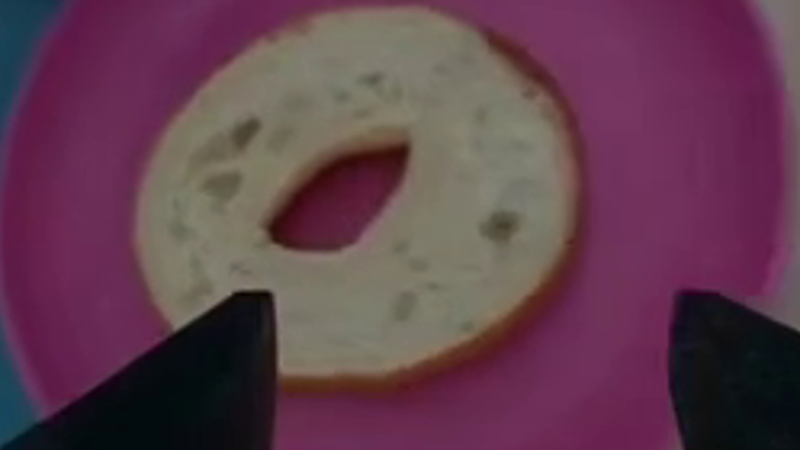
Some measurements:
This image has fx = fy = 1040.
Width across the bagel, please. Answer: 0.109m.
I'd like the distance from the camera to the bagel. Answer: 0.255m.
